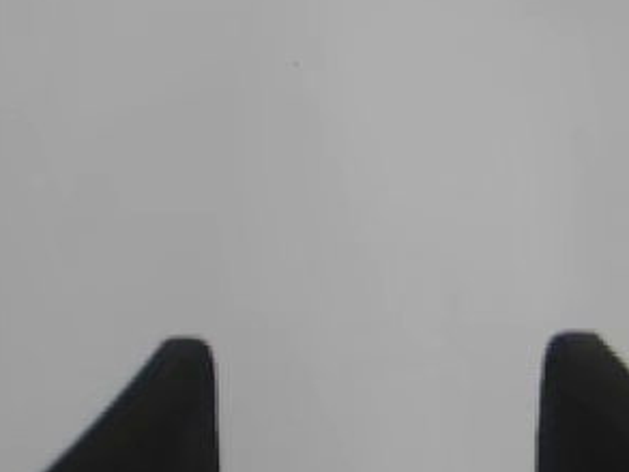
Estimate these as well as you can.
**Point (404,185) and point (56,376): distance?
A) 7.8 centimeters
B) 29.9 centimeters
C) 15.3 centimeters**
C) 15.3 centimeters

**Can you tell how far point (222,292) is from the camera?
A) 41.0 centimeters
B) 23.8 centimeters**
A) 41.0 centimeters

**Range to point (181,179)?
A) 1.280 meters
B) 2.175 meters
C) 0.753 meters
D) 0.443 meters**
D) 0.443 meters

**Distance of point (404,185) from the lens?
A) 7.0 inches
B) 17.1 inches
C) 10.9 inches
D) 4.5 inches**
B) 17.1 inches

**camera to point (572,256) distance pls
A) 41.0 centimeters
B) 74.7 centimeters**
A) 41.0 centimeters

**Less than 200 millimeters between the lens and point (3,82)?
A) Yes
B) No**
B) No

